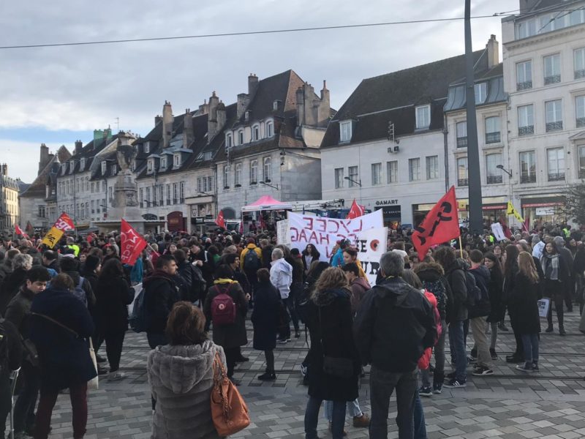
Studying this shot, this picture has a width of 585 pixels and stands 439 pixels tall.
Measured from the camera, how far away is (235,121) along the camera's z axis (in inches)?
1882

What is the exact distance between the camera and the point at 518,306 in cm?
764

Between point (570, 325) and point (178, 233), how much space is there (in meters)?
13.8

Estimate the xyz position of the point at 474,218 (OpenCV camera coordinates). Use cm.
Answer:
(433, -3, 1261)

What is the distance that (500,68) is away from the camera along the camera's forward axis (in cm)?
3355

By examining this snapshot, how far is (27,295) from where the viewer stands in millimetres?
5671

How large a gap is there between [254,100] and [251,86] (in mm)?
2116

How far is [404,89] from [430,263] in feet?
108

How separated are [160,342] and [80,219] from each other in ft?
205

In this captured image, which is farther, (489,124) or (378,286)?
(489,124)

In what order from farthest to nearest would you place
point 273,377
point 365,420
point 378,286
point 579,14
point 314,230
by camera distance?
point 579,14, point 314,230, point 273,377, point 365,420, point 378,286

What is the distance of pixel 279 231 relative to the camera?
563 inches

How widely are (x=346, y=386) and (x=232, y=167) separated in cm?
4060

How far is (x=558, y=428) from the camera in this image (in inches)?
219

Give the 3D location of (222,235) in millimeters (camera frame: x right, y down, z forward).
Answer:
(-2369, 532, 17794)

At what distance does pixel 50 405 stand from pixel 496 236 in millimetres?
14379

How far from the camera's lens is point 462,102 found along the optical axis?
106ft

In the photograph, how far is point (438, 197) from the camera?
112 feet

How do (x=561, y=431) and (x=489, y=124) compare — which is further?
(x=489, y=124)

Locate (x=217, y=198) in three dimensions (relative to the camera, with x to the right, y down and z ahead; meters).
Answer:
(-6.57, -1.83, 45.94)

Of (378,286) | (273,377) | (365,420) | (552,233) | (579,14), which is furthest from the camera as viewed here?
(579,14)

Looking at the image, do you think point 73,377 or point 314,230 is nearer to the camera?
point 73,377

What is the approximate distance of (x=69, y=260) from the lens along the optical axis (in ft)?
22.6
